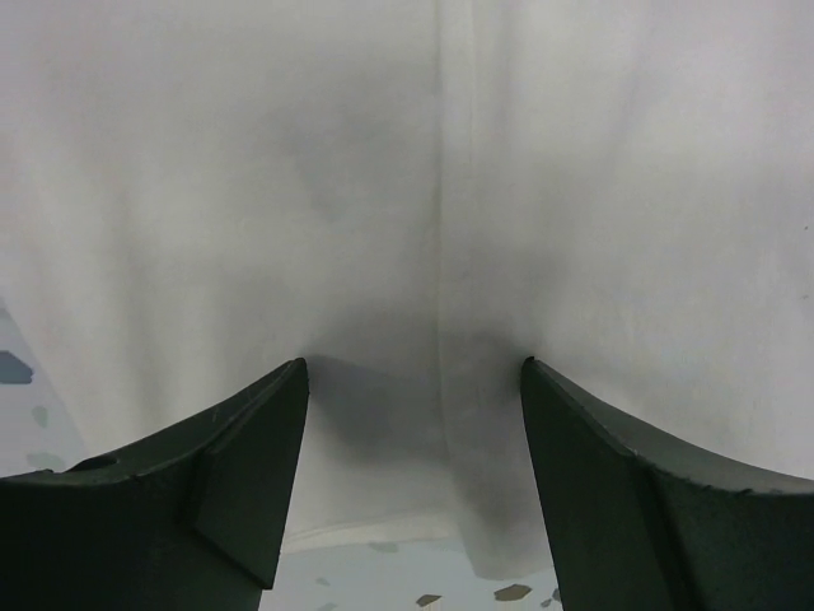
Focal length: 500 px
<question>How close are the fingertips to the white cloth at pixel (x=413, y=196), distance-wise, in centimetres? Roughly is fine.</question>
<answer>5</answer>
